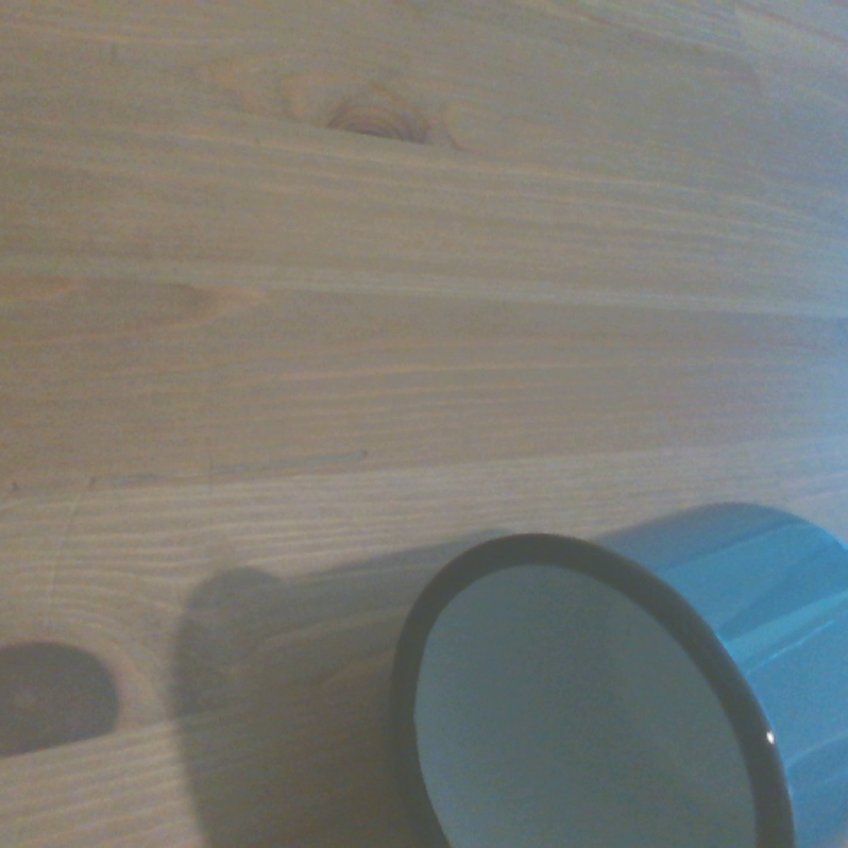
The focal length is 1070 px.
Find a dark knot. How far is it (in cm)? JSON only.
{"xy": [25, 696], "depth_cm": 19.6}
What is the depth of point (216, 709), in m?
0.217
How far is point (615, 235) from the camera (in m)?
0.349
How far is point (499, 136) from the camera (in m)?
0.328
